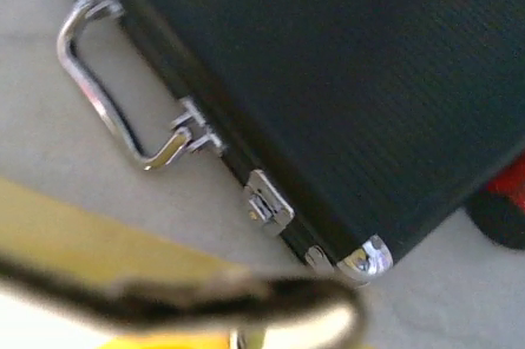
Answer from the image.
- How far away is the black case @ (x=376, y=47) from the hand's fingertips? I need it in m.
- 0.161 meters
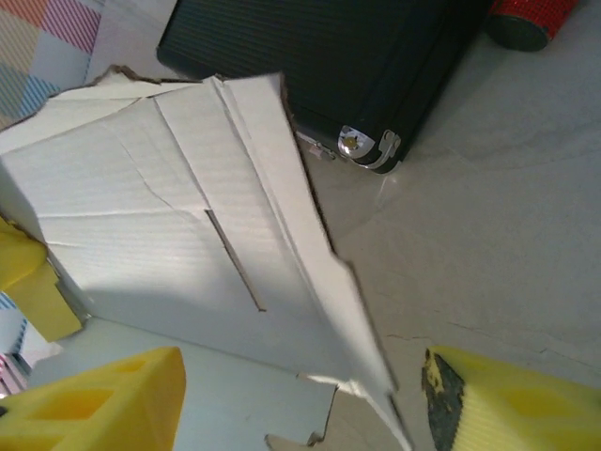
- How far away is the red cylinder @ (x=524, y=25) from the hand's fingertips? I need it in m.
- 0.218 meters
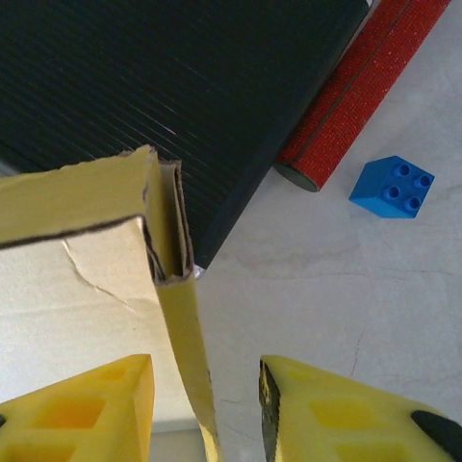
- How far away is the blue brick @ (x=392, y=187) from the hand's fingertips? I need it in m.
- 0.206 meters
